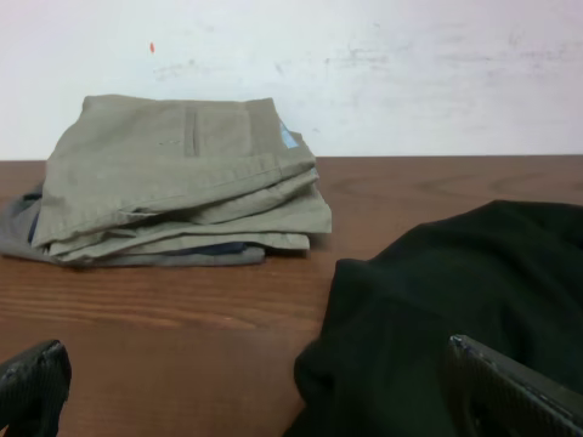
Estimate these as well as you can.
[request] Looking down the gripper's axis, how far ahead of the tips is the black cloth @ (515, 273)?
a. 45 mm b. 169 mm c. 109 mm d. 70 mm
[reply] b
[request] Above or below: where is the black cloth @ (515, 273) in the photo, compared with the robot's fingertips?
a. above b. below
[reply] a
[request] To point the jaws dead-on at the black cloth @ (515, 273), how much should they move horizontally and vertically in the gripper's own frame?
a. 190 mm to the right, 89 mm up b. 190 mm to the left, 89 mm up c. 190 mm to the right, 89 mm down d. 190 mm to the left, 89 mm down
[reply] c
